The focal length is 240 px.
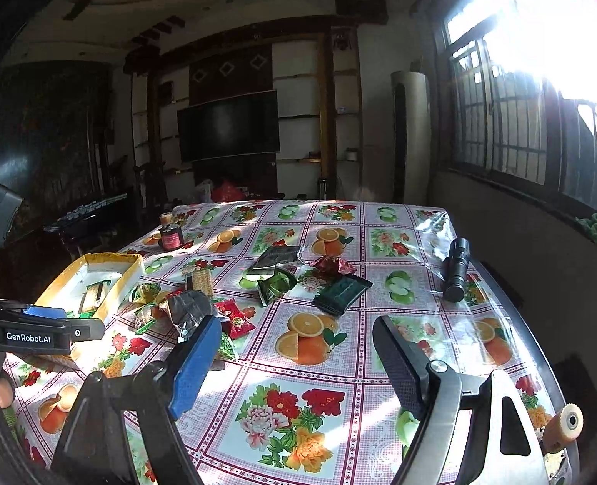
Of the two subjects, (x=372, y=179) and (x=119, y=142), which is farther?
(x=119, y=142)

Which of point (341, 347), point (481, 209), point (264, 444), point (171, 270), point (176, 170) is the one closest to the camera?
point (264, 444)

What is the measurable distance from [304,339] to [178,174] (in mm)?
2966

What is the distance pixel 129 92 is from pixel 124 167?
1.097 meters

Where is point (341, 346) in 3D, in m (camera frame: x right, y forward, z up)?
(0.049, 0.249, -0.118)

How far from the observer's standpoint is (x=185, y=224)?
651mm

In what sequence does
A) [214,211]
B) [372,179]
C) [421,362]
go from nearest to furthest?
[421,362] < [214,211] < [372,179]

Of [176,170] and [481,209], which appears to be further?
[176,170]

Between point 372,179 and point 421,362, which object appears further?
point 372,179

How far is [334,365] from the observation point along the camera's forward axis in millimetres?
224

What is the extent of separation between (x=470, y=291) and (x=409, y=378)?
0.343m

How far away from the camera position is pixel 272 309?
1.031ft

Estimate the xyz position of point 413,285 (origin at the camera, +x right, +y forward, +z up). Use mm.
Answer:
(186, 348, -67)

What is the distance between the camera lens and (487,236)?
43.57 inches

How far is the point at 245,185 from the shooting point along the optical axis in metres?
2.551

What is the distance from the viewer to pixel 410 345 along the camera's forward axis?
0.267ft

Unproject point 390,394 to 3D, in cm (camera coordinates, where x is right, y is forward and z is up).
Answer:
(8.9, 18.0, -14.4)

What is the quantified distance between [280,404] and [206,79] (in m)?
3.008

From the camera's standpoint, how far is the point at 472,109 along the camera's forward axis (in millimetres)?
1365

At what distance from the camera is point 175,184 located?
2687mm

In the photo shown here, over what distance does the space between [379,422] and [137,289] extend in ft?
1.235

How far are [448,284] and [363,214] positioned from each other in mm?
281

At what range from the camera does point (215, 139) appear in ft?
7.578
